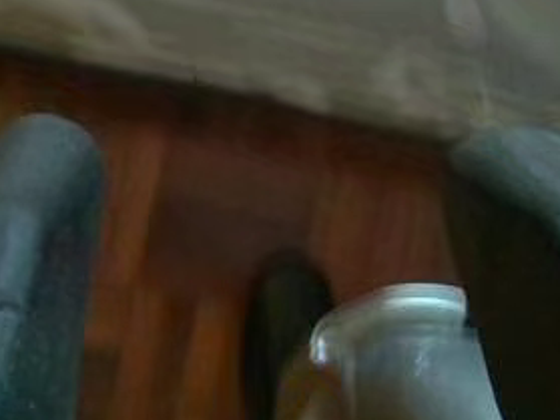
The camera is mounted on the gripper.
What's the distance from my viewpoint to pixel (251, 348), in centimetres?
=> 65.0 cm
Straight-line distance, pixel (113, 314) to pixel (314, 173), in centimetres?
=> 19.5 cm
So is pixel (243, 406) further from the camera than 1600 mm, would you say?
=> no
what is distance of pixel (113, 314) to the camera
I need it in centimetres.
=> 63.8 cm
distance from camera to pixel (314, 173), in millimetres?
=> 663 mm
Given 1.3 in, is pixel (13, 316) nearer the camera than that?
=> no
